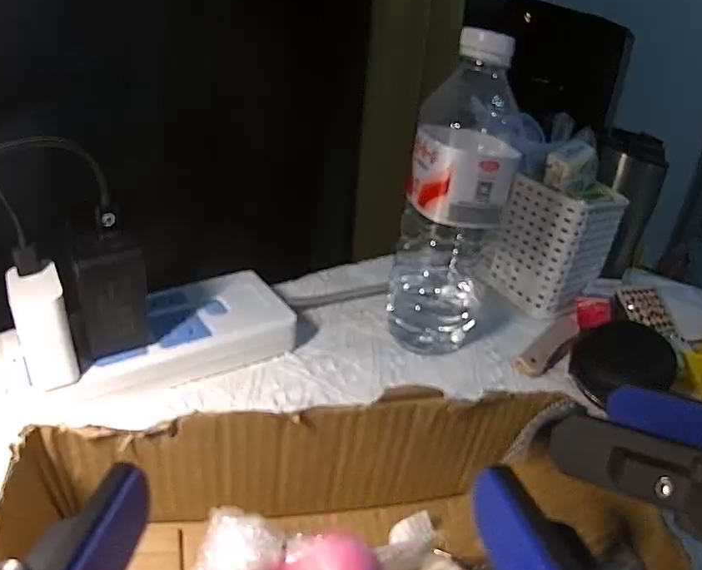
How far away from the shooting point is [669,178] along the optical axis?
1.748 meters

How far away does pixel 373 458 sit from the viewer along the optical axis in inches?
8.77

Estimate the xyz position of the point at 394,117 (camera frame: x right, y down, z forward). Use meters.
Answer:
(0.082, -0.308, 0.904)

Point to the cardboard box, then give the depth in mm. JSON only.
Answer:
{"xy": [311, 459], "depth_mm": 213}

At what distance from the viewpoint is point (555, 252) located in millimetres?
403

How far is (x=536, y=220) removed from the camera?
0.410 meters

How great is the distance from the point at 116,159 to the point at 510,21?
141.3 cm

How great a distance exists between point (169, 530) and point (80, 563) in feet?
0.515

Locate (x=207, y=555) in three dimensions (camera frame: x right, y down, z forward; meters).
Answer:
(-0.053, 0.101, 0.167)

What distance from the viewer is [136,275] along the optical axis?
257 mm

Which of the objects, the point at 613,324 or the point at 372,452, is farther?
the point at 613,324

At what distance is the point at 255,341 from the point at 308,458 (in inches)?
4.82

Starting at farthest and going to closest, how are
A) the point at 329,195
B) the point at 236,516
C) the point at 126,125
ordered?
1. the point at 329,195
2. the point at 126,125
3. the point at 236,516

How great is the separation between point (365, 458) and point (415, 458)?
0.026 metres

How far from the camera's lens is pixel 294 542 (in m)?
0.180

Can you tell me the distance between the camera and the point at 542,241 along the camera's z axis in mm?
411

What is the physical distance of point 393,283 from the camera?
0.367 m

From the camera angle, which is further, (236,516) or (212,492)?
(212,492)
